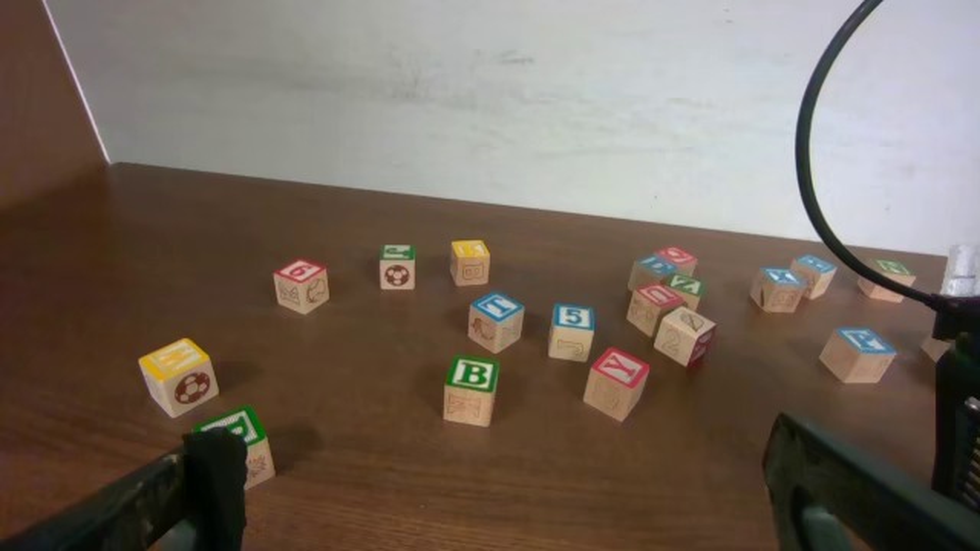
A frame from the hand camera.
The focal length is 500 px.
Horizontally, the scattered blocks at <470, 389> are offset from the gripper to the left.
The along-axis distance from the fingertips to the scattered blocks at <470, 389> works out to 17.2 cm.
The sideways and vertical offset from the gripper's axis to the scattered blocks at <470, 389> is 1.2 cm left and 12.4 cm down.
